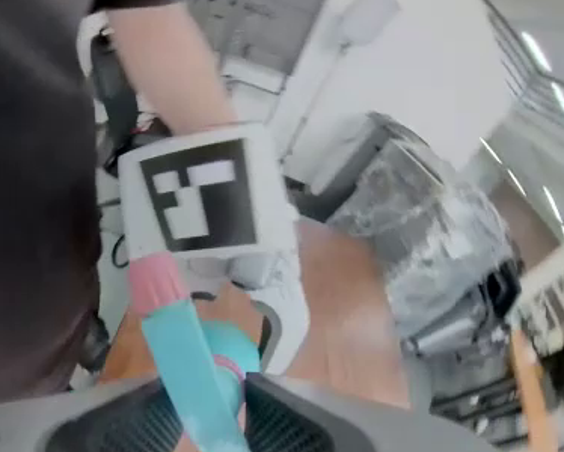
(1) distance camera pixel 326,265
Tell me briefly.
Solution: 586 millimetres or so.
(2) How much extra distance from the camera does pixel 104,196 have compared with pixel 242,297? Tell me briefly.
Solution: My estimate is 789 millimetres.
(3) Is the camera more than 290 millimetres away from pixel 327,284? Answer yes or no.
Solution: Yes.
(4) Which sits in front relative to the camera, pixel 113,229 or pixel 290,161? Tell me briefly.
Solution: Pixel 113,229 is closer.
(5) Estimate the true distance between pixel 104,196 and pixel 242,297. Tell me briefly.
Solution: Close to 1361 millimetres.
